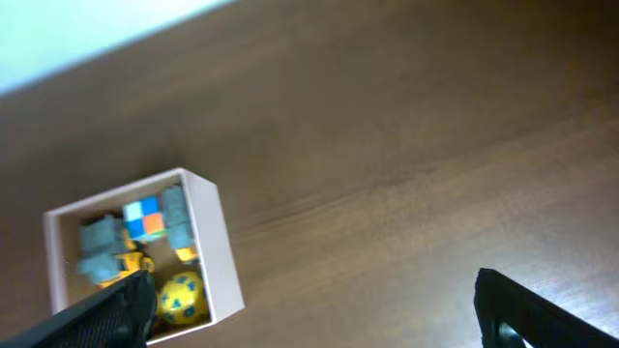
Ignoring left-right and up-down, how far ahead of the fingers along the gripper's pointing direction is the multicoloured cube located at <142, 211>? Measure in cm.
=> 29.6 cm
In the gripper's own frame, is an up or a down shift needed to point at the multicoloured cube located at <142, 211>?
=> Down
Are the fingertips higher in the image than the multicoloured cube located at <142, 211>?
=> No
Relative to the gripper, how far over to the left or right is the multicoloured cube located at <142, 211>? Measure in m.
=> Left: 0.228 m
